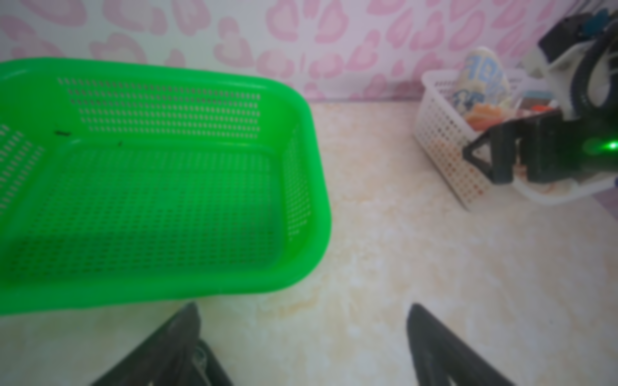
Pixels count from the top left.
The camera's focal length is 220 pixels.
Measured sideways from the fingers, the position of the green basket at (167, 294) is 4 inches left.
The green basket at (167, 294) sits 6 inches from the camera.
